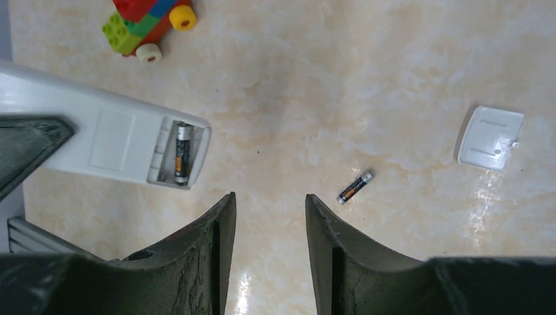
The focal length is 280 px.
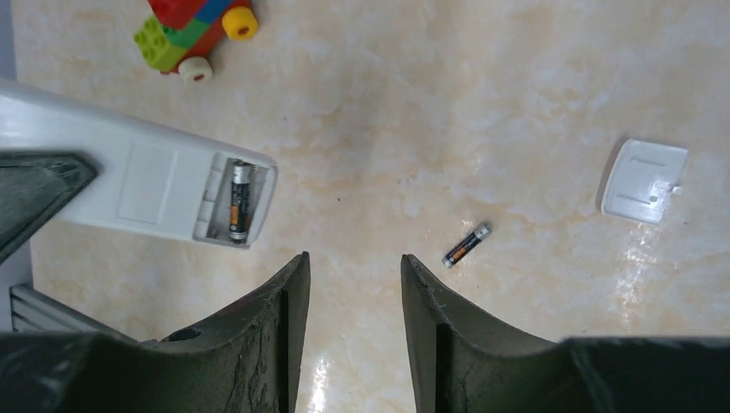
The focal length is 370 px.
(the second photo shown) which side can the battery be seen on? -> Right.
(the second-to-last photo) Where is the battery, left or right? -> Right.
